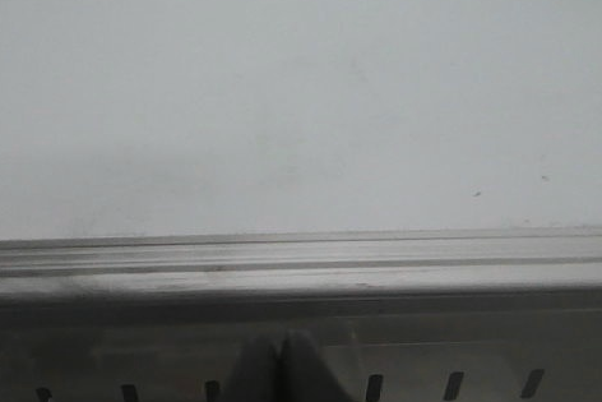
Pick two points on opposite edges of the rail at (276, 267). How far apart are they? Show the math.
True size ≈ 1.8 cm
Edges: (276, 236), (277, 294)
Size in pixels = √((277 − 276)² + (294 − 236)²) = 58 px
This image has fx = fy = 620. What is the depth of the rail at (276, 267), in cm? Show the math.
Depth = focal length × true size ÷ size in pixels = 620 × 1.8 ÷ 58 = 19.2 cm
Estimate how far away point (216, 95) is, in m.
0.205
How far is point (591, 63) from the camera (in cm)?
20.9
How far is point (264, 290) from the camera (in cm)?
19.4
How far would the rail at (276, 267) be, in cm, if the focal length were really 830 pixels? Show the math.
Depth = focal length × true size ÷ size in pixels = 830 × 1.8 ÷ 58 = 25.8 cm
